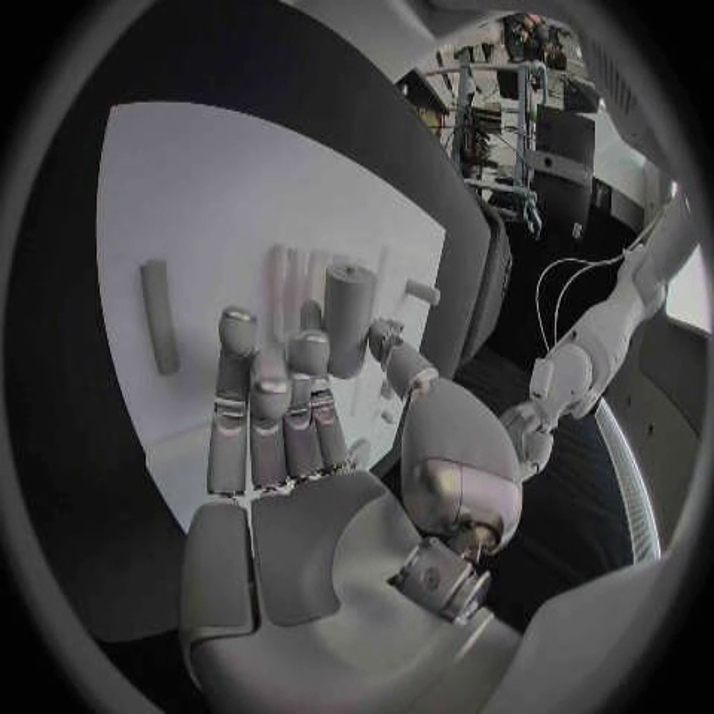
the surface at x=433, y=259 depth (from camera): 28.4 cm
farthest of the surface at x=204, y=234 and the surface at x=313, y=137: the surface at x=313, y=137
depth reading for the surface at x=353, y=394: 24.5 cm
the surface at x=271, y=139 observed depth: 9.1 cm
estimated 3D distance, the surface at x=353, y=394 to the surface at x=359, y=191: 17.8 cm
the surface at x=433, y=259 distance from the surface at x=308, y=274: 22.3 cm
